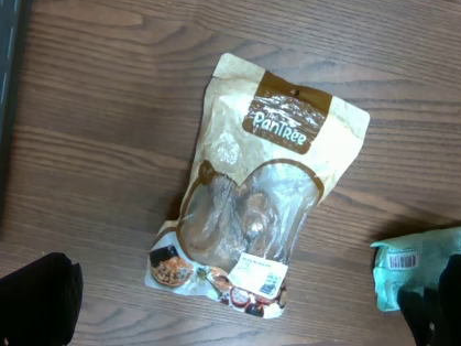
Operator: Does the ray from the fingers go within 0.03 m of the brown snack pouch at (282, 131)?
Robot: No
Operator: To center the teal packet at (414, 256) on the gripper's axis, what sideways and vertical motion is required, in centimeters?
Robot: 16.4 cm right / 17.7 cm down
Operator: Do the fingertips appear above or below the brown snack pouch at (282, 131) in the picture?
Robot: Below
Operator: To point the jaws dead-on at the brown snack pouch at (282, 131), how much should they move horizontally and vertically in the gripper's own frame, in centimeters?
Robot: 3.2 cm right / 6.0 cm down
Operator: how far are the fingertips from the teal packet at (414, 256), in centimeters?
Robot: 31.2 cm
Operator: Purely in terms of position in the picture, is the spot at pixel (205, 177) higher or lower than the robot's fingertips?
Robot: Higher
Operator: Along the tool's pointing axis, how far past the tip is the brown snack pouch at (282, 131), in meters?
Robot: 0.235 m
